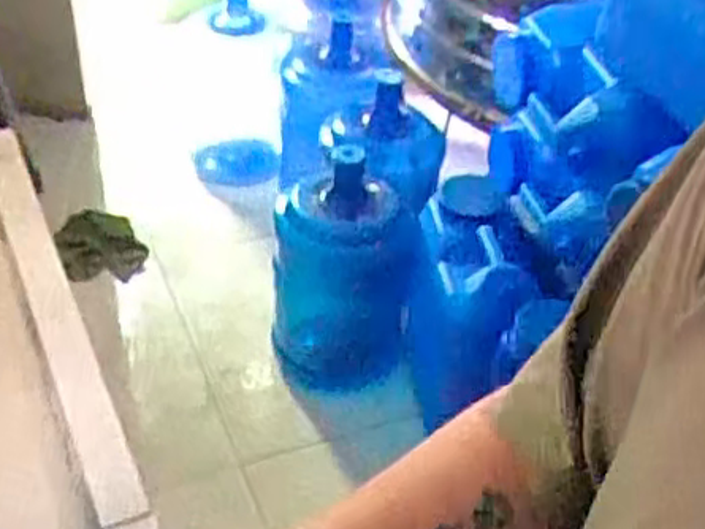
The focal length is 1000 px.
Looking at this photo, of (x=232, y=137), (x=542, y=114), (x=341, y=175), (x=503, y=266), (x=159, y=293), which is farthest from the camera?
(x=232, y=137)

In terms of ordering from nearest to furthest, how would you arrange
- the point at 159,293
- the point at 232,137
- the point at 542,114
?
the point at 542,114, the point at 159,293, the point at 232,137

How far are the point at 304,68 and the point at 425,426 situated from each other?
90.3 cm

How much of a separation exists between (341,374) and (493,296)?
390 millimetres

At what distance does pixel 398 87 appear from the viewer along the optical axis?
2.278 metres

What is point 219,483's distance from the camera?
2.032m

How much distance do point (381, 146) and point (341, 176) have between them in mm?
179

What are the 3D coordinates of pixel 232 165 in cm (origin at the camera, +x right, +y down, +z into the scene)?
(-31.1, -25.6, 258.8)

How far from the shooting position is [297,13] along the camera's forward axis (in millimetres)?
2646

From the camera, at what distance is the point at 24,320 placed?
1045 mm

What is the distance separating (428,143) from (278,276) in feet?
1.943

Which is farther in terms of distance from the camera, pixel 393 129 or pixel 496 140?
pixel 393 129

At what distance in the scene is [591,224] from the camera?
5.626 ft

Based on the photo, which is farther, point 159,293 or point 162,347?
point 159,293

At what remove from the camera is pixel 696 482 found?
0.253m

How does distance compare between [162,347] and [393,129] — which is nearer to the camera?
[162,347]

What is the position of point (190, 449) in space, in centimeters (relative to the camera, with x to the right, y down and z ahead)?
(-32.1, 36.7, 198.6)

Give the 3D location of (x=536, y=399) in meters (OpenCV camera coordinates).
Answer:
(0.082, 0.061, 0.443)

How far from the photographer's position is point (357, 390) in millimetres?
2033

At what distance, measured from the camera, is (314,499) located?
2.107m

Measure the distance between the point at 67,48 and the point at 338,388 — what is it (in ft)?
3.203

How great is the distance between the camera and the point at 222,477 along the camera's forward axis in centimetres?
202.2

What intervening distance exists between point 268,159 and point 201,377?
86.0 cm
